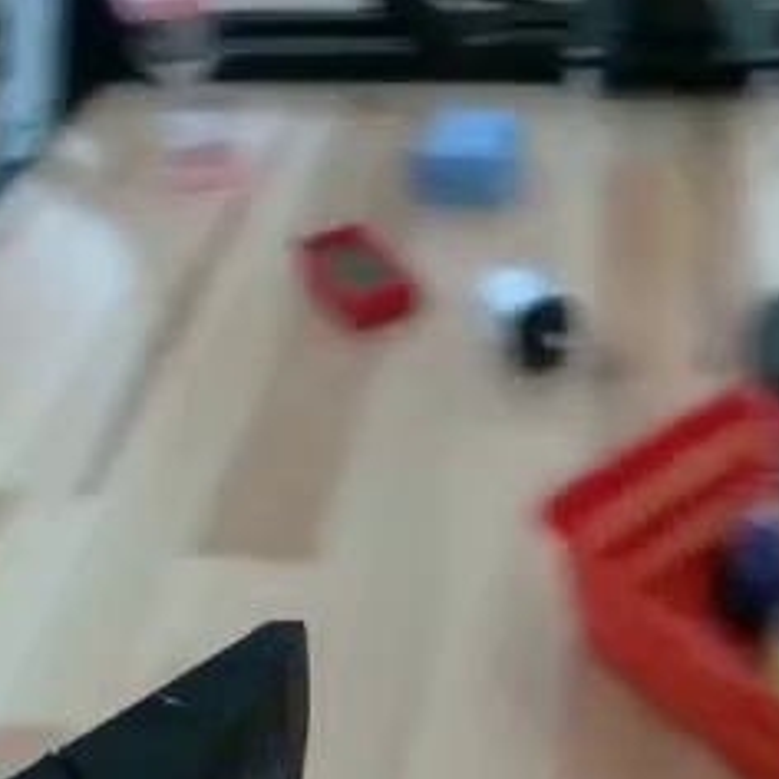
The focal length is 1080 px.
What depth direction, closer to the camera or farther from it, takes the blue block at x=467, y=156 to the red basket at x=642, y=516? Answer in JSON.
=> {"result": "closer"}
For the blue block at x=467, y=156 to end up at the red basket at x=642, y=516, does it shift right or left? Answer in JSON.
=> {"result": "right"}
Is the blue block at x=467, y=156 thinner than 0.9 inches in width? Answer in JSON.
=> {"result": false}
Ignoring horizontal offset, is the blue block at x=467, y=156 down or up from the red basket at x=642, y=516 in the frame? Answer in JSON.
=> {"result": "up"}
